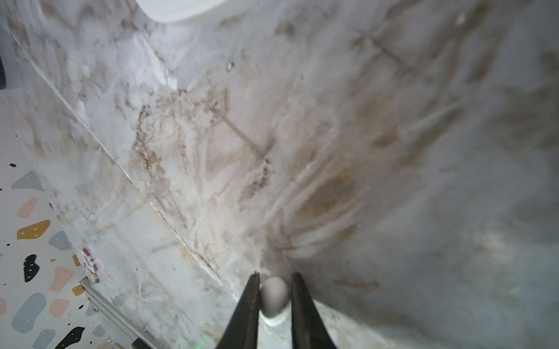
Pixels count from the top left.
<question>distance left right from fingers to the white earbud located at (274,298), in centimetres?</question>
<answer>left 0.1cm</answer>
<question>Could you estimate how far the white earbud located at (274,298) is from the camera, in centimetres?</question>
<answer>9.2cm</answer>
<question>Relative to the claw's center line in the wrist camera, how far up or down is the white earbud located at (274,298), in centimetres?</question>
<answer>down 0.3cm</answer>
